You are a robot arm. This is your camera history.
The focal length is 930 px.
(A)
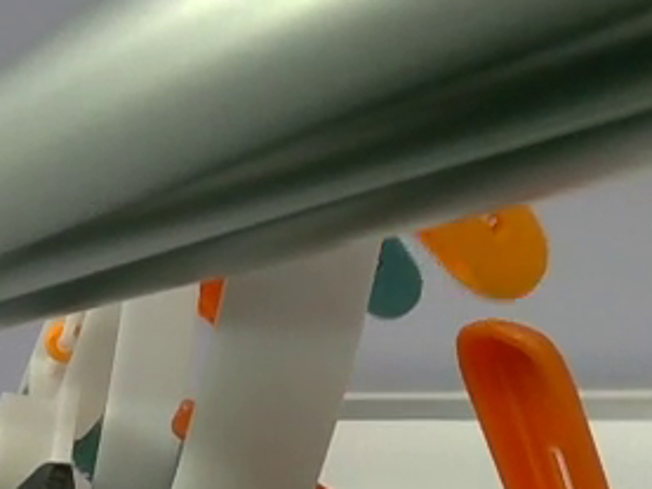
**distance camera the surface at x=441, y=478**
72.3 cm.

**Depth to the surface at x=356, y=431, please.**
81.9 cm.

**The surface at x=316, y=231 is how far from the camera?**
6.7 cm.

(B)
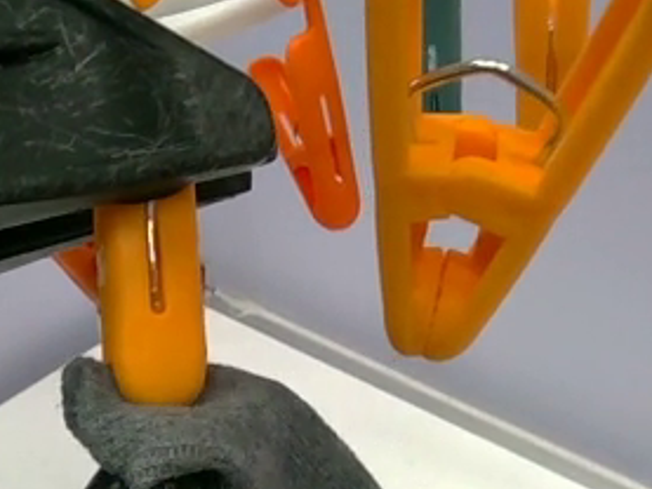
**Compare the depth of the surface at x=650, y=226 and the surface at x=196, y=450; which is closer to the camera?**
The surface at x=196, y=450.

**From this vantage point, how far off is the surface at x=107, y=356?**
13.8 cm.

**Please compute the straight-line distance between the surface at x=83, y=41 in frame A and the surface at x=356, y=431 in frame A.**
77.4 cm.

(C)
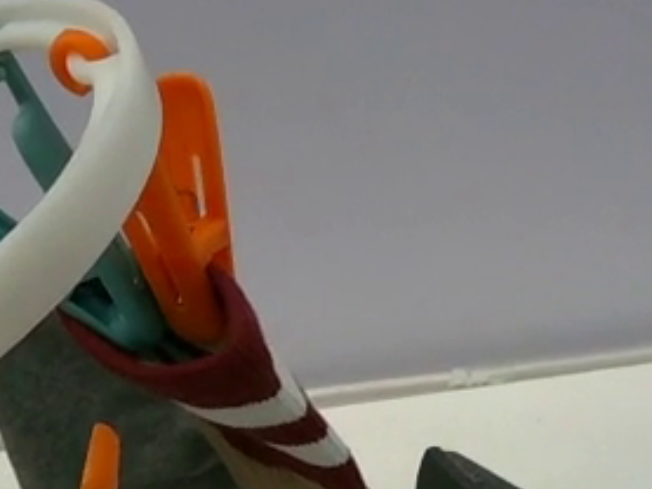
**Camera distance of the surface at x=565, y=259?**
61.8 cm.

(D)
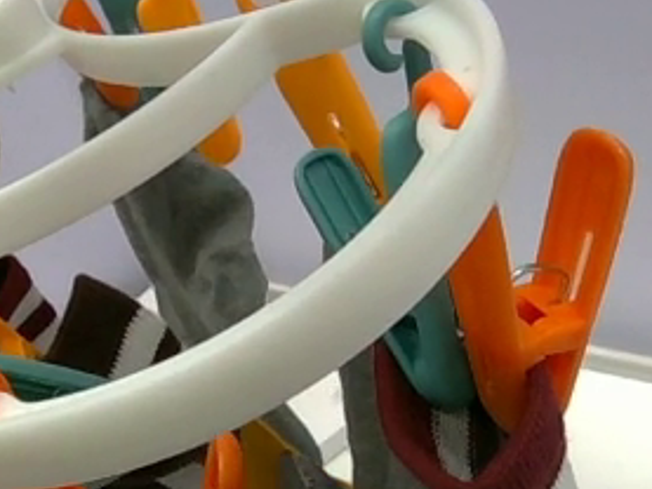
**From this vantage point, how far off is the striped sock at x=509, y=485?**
16.0 cm.

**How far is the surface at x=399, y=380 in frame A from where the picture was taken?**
82.3 cm.

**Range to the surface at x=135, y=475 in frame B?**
11.9 cm.

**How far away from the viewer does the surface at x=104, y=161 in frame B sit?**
13.3 cm.

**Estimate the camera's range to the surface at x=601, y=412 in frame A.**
68.4 cm.

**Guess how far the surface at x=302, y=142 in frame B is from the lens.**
28.6 cm.

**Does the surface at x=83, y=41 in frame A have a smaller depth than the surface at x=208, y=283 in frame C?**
Yes.

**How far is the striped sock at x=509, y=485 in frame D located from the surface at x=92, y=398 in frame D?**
7.7 cm.

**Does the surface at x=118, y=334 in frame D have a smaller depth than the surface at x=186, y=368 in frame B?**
No.

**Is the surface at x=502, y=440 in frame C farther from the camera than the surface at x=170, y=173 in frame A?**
Yes.

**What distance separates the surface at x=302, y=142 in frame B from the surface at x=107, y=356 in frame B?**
15.8 cm.

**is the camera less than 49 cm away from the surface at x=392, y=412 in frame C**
No.

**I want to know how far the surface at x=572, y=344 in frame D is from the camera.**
17.1 cm.

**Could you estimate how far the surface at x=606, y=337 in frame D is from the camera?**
68.8 cm.

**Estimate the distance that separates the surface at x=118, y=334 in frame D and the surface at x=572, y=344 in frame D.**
11.9 cm.

